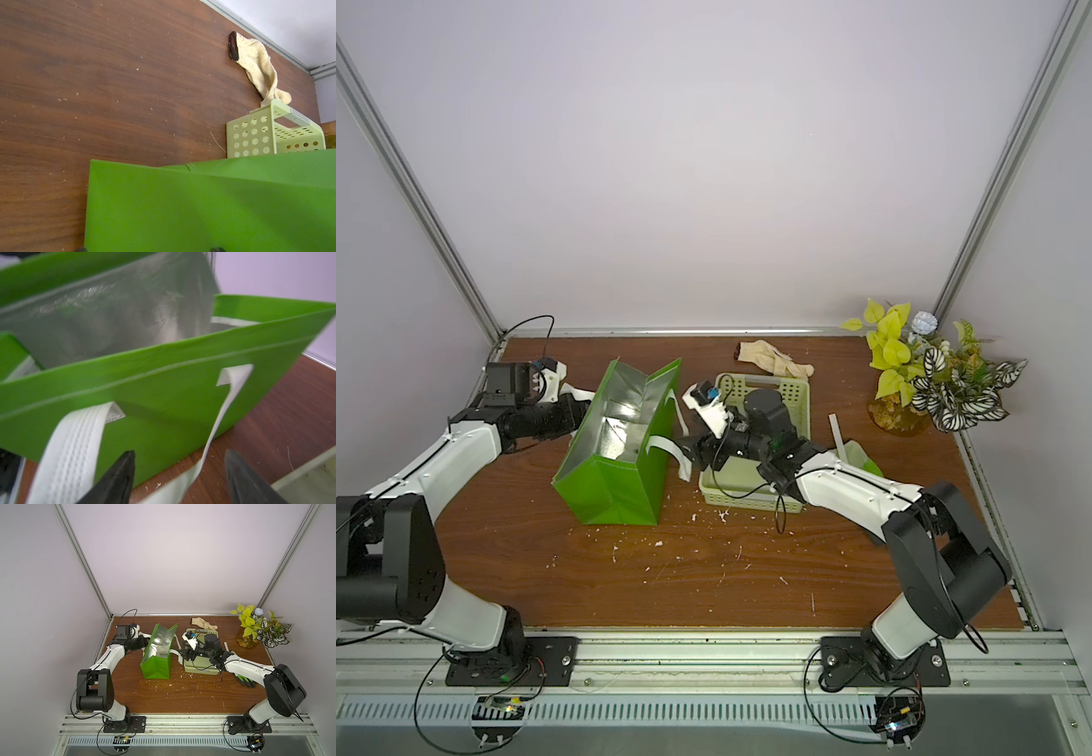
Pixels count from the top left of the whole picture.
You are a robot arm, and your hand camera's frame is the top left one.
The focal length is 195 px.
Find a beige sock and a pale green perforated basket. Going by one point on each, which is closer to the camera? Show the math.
Beige sock: pixel (257, 67), depth ≈ 42.8 cm
Pale green perforated basket: pixel (259, 133), depth ≈ 29.7 cm
Compare the depths: 29.7 < 42.8
Closer: pale green perforated basket
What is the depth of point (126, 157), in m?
0.24
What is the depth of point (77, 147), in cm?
20.7
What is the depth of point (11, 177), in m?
0.17
